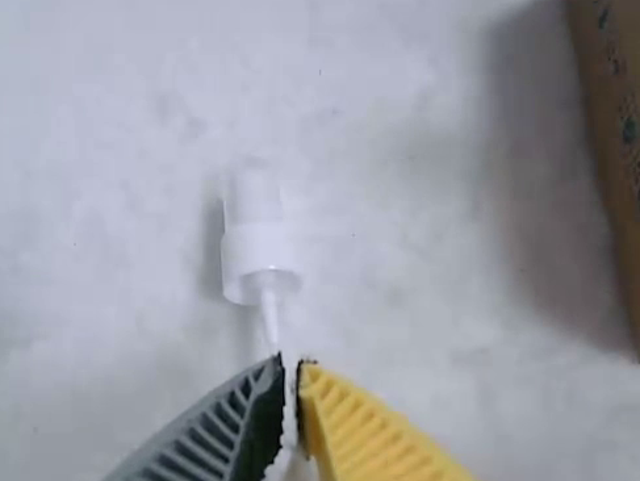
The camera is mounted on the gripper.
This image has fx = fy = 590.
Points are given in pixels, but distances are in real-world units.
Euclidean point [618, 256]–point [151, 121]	157 millimeters
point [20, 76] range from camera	217 millimeters
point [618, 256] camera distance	179 millimeters
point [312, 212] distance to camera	189 millimeters
